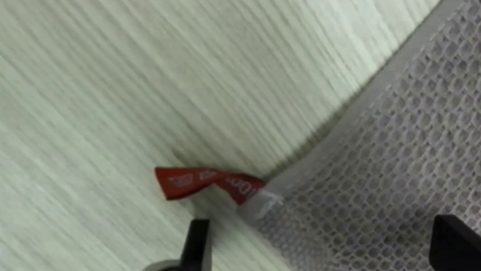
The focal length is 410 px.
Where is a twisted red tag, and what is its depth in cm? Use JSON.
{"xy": [179, 184], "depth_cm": 14.4}
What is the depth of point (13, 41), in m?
0.138
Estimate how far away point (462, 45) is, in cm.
14.8
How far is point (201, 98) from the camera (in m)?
0.149
